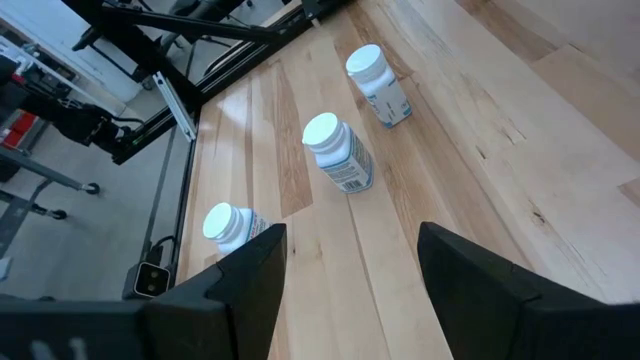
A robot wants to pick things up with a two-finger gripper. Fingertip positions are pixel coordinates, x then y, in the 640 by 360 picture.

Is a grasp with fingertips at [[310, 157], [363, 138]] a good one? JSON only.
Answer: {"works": true}

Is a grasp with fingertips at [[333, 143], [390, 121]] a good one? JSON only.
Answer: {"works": false, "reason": "finger_hits_object"}

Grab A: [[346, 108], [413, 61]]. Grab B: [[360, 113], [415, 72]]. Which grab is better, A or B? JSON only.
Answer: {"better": "A", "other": "slips"}

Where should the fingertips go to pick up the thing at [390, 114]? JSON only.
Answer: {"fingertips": [[351, 95], [400, 64]]}

